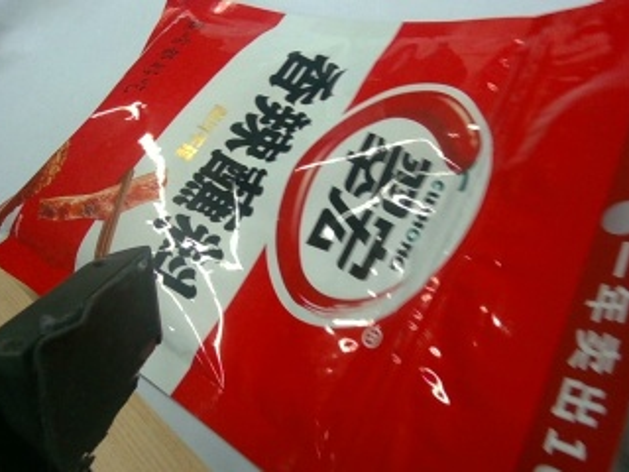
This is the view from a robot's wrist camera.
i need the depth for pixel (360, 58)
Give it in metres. 0.169 m
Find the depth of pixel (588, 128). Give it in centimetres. 11.8 cm
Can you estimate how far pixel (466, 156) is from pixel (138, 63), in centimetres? 15.2 cm
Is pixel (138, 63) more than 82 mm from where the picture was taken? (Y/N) Y
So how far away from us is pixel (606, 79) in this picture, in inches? 4.9 in
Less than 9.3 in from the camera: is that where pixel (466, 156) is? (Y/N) Y
